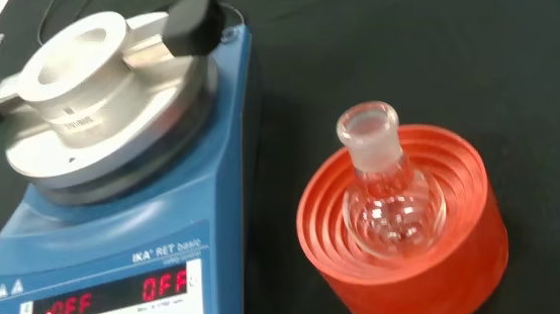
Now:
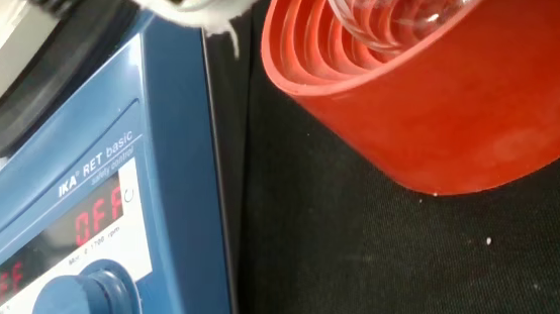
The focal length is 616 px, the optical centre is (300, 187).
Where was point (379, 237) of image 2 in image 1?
out of view
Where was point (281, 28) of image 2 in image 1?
[307, 210]
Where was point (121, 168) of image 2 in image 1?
[189, 261]
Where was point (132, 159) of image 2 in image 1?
[199, 259]
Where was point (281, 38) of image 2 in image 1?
[307, 217]
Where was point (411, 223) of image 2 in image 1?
out of view
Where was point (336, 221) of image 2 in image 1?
out of view
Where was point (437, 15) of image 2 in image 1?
[395, 241]
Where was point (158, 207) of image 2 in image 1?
[213, 296]
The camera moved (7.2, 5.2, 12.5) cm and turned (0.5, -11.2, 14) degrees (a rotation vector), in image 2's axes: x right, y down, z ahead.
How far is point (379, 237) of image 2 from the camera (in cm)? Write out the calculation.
Match in image 1: out of view, so can't triangulate
Depth by eye ≈ 17.2 cm
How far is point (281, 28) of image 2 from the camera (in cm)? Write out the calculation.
Match in image 1: (307, 210)
Lens distortion: small
Without the rotation = (307, 210) rotated by (-0.5, 11.2, -14) degrees = (434, 199)
Shift in y = 199 - 28 = 171 px
Pixels from centre = 199 - 187 = 12 px
Depth = (focal length * move down - pixels from centre * move ahead) / shift = (616 * 5.2 - 12 * 12.5) / 171 = (3203.2 - 150) / 171 = 3053.2 / 171 = 17.9 cm
